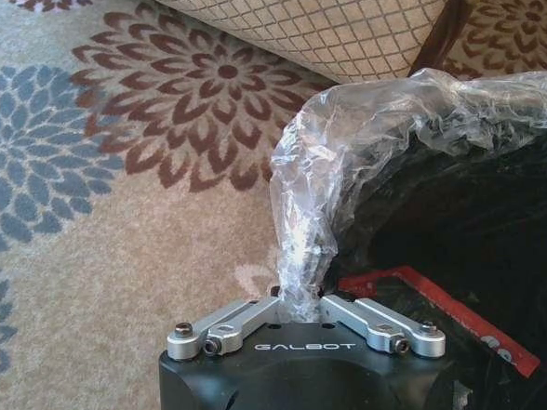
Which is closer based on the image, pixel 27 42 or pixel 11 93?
pixel 11 93

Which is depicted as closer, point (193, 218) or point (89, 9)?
point (193, 218)

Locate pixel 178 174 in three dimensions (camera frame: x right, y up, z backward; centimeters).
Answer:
(-15.4, 5.0, -59.3)

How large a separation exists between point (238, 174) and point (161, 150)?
0.137 m

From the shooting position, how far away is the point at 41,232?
1.704 ft

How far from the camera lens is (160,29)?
30.11 inches

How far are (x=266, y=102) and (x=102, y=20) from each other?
0.399 metres

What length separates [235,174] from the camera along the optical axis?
0.605m

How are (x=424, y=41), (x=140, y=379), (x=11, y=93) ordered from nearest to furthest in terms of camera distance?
1. (x=140, y=379)
2. (x=424, y=41)
3. (x=11, y=93)

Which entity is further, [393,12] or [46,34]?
[46,34]

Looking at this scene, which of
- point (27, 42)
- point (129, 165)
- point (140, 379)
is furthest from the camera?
point (27, 42)

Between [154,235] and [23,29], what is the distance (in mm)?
542

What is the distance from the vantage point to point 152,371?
447 mm

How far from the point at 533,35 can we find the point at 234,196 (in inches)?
34.72

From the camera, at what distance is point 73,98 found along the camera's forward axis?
64.9cm

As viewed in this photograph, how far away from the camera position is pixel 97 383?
0.434 m

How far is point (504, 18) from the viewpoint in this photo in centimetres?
93.4

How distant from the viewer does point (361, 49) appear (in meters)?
0.570

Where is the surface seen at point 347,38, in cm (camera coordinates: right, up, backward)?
(11.5, 25.9, -56.9)

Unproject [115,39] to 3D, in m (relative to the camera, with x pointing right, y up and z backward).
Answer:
(-0.318, 0.334, -0.736)

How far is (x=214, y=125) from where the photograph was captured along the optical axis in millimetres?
652

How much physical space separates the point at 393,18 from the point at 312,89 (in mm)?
223

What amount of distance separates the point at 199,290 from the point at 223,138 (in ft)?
0.885
